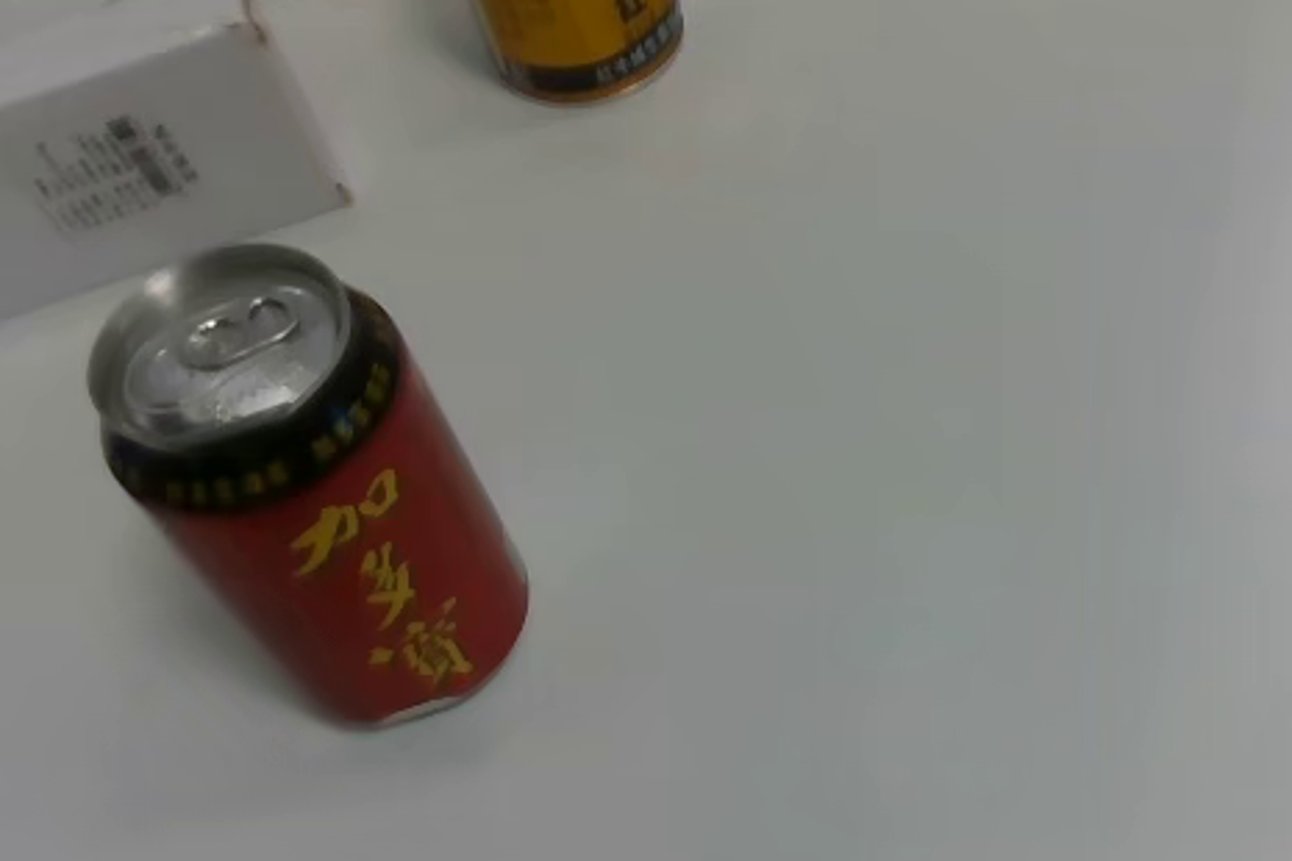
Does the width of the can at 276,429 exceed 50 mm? yes
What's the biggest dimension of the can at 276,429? 123 mm
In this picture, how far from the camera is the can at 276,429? 337 mm
